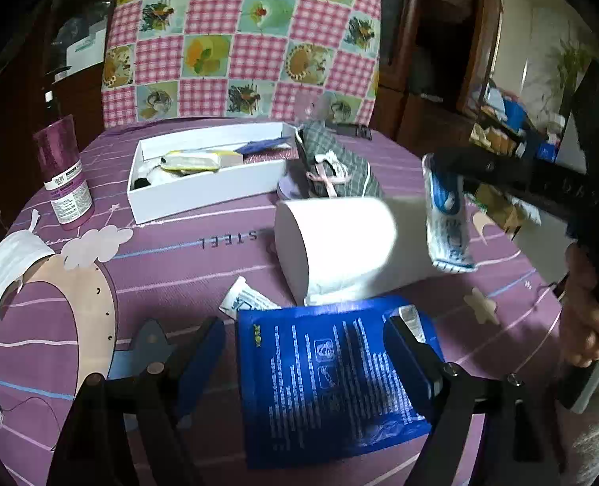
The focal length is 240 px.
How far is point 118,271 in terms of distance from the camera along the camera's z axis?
16.6cm

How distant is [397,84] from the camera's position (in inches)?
23.06

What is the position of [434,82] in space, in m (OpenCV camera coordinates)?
(0.427, -0.521, 0.559)

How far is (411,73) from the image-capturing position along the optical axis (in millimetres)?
553

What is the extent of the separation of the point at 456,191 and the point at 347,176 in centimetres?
10.9

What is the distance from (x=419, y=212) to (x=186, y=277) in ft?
0.626

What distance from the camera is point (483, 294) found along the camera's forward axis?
0.197 meters

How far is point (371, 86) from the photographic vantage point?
0.559m

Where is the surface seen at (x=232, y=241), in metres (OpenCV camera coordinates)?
(-0.060, -0.002, 0.212)

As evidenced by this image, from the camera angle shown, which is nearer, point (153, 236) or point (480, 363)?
point (480, 363)

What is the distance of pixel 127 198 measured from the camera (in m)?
0.249

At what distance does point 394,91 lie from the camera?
60.3 centimetres

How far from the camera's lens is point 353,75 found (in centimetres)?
52.3

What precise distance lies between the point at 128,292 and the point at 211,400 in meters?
0.108

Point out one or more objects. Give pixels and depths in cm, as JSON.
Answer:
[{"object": "blue pouch", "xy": [329, 384], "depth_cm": 11.9}, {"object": "white roll", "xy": [337, 246], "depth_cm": 14.3}, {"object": "white-and-blue packet", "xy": [448, 222], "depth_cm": 12.6}]

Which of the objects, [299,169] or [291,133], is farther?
[291,133]

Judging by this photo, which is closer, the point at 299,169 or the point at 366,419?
the point at 366,419

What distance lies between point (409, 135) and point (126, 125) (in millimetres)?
865
